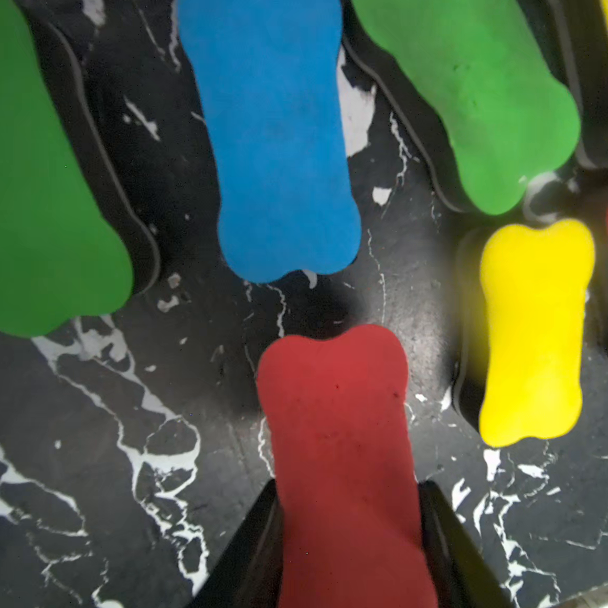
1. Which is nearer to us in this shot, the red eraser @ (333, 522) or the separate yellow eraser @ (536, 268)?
Going with the red eraser.
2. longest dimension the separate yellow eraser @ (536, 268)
Around 67 mm long.
